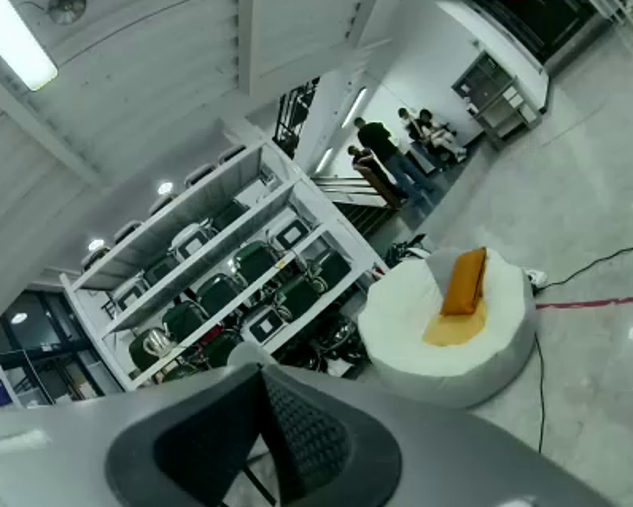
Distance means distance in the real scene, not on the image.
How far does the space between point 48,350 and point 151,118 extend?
571.8 centimetres

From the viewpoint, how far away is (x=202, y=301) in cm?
156.1

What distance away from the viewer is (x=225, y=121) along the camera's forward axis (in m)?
2.162

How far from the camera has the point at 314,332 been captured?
73.37 inches

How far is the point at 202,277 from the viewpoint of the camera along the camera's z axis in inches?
77.51

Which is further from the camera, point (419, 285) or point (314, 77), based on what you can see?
point (314, 77)

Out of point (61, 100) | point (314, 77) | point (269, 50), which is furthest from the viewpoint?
point (314, 77)

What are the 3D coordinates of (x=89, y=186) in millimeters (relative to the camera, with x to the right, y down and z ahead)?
(-2185, -680, 1663)

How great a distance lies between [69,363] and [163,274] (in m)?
5.549

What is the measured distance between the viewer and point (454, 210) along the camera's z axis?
2.949 m

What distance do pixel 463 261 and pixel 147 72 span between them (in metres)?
2.519

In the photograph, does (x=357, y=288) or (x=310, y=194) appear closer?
(x=310, y=194)

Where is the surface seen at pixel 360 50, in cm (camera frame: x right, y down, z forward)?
(81.6, -306.6, 310.5)

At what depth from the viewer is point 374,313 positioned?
128.6 cm

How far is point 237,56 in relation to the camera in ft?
6.228

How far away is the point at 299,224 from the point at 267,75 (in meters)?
2.057

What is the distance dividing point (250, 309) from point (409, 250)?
1.301 m

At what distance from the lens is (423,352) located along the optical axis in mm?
986

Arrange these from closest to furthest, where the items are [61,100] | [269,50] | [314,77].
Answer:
[61,100], [269,50], [314,77]

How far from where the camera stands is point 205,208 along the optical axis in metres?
1.940

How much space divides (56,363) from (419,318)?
6914 millimetres

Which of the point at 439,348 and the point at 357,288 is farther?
the point at 357,288

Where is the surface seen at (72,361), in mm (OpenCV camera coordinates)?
(-5609, 2694, 3592)
